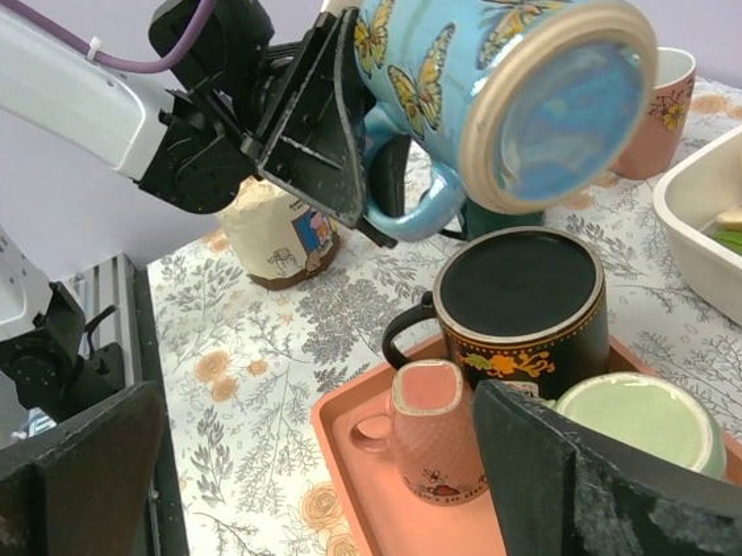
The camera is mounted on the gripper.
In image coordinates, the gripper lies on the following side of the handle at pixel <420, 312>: left.
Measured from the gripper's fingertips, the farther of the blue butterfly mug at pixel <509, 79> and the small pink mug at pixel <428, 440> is the small pink mug.
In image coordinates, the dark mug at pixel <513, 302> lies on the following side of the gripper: right.
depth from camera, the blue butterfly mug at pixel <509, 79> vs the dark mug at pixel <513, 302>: closer
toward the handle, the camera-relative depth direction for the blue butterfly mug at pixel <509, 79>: farther
